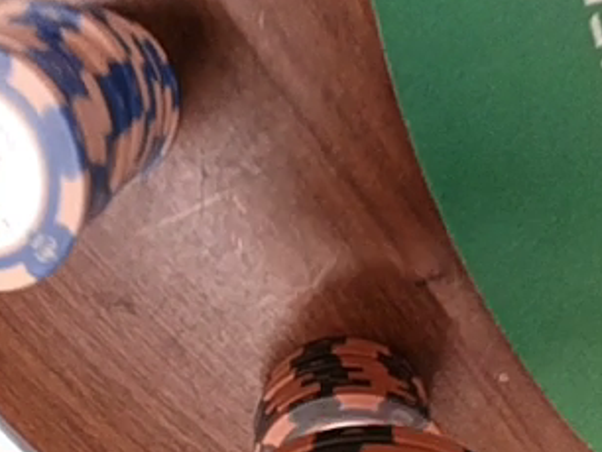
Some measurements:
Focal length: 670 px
**Question:** which of pixel (22, 169) and pixel (353, 390) does the camera see from farther away
**Answer:** Pixel (353, 390).

**Question:** farther from camera: pixel (8, 451) or pixel (372, 315)?
**Answer:** Pixel (8, 451).

**Question:** From where this photo was taken, how far away is pixel (412, 63), in inches?
**Answer:** 5.0 in.

